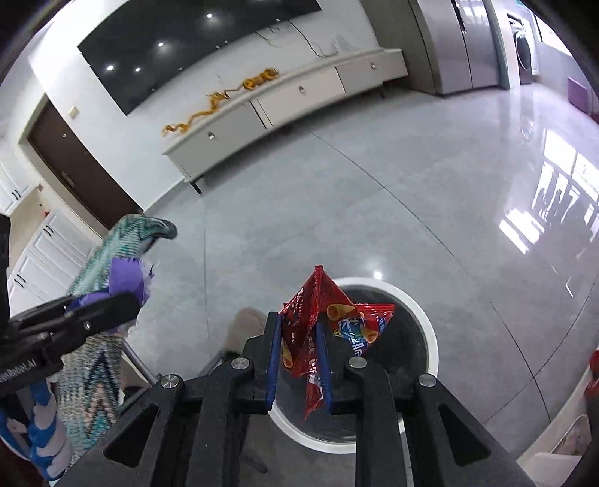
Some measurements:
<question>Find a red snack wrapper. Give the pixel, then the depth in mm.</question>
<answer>(303,317), 124 millimetres</answer>
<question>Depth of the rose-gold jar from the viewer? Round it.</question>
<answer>I don't see any rose-gold jar in this image.</answer>
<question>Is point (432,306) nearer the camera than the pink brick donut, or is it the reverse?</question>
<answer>I can't spot any pink brick donut.</answer>
